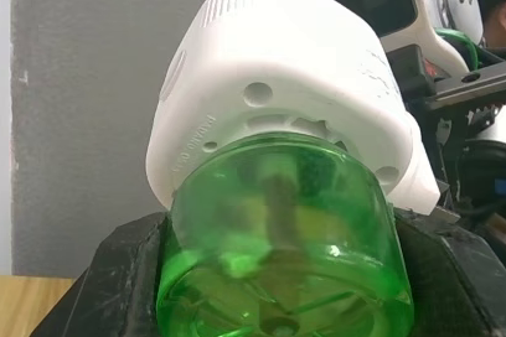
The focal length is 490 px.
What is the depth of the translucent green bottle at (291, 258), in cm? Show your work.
Real size ≈ 3.9 cm
Edge pixels: (163, 258), (401, 258)
Size in pixels = 401 − 163 = 238 px
Depth = focal length × real size / size in pixels = 490 × 3.9 / 238 = 8.0 cm
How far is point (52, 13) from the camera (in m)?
0.639
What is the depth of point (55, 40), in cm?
65.4
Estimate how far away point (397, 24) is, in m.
0.169
